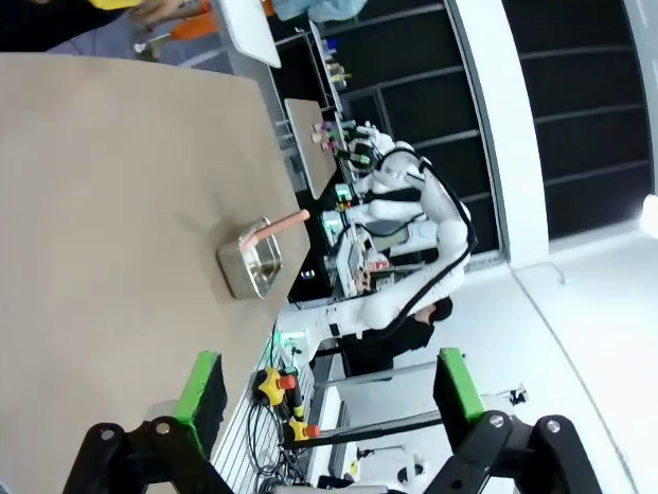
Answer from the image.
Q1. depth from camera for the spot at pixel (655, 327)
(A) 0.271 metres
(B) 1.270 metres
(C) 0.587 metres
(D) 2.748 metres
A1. D

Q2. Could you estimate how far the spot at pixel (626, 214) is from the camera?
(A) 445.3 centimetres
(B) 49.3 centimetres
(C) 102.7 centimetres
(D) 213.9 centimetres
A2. A

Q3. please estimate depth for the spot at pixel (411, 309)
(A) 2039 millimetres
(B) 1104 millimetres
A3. B

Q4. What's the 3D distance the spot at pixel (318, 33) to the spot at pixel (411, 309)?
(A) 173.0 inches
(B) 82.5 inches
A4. A

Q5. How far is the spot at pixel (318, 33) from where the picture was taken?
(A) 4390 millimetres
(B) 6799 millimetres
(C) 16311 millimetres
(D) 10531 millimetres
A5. A

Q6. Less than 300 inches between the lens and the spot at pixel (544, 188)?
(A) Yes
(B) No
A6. A

